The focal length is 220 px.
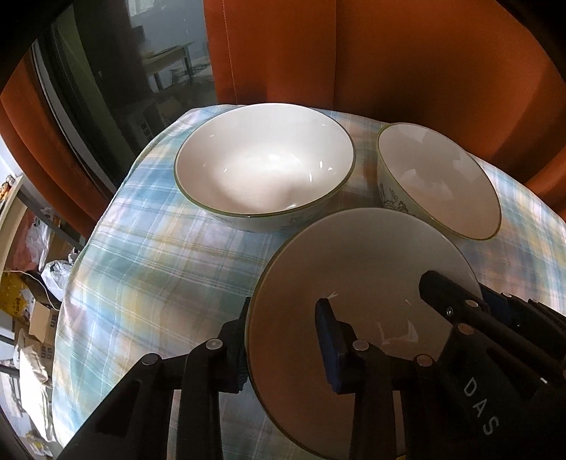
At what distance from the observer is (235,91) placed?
28.6cm

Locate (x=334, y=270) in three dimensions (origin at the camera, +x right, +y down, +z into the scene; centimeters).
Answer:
(2.8, 1.4, 12.3)

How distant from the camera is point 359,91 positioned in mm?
235

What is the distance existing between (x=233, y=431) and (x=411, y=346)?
137 mm

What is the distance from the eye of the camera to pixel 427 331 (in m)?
0.11

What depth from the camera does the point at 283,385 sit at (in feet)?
0.28

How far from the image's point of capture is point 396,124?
15.0 centimetres

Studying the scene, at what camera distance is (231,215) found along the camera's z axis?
0.351 ft

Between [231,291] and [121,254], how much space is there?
12.7 cm

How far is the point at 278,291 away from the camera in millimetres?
101

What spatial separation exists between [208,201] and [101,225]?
0.557 ft

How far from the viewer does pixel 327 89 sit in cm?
24.0

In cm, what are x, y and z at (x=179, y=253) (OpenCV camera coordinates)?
(-9.3, 0.5, 17.5)

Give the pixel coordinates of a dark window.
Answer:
(106, 71)

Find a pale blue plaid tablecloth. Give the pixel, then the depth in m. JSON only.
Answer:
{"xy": [149, 255], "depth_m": 0.174}

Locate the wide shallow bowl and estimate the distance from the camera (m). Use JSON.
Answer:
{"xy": [265, 170], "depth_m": 0.188}

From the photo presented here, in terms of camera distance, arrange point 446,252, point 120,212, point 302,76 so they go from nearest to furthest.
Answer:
point 446,252 → point 120,212 → point 302,76

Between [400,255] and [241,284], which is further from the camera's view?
[241,284]

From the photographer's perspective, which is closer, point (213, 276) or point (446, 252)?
point (446, 252)
